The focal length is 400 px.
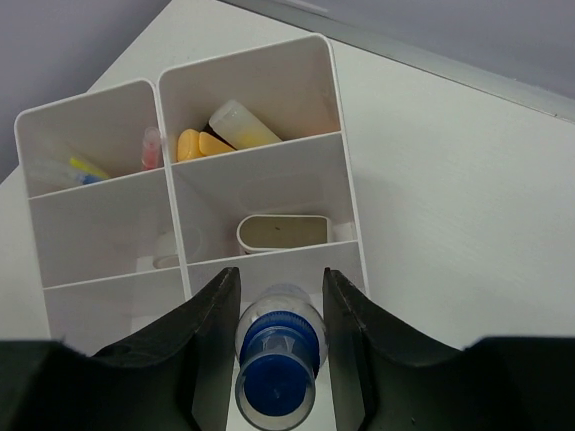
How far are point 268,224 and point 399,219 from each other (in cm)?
9.8

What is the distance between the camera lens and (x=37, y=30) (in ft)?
1.331

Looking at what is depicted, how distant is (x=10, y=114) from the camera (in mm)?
423

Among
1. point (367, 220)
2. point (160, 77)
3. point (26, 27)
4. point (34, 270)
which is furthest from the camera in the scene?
point (26, 27)

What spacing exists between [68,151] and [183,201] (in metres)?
0.095

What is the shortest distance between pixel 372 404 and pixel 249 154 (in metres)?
0.160

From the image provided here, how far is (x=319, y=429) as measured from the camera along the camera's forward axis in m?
0.245

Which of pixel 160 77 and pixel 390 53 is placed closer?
pixel 160 77

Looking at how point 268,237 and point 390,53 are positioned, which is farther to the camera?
point 390,53

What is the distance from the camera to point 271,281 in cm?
21.8

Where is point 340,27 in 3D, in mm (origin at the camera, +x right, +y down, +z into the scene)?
(53, -187, 395)

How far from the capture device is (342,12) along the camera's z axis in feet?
1.305

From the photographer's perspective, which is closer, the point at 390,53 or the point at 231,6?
the point at 390,53

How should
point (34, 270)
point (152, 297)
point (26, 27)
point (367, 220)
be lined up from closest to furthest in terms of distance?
point (152, 297), point (367, 220), point (34, 270), point (26, 27)

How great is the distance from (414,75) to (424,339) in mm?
308

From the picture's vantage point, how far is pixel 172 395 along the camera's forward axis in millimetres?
59

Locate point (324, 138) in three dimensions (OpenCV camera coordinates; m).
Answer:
(0.019, -0.039, 0.199)

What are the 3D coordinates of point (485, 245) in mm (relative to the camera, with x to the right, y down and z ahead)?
(134, 20, 267)

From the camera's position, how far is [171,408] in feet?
0.196

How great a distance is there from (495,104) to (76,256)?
1.065ft

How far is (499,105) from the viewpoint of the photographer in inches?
12.11

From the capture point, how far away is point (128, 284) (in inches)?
9.08

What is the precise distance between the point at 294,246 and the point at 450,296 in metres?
0.108
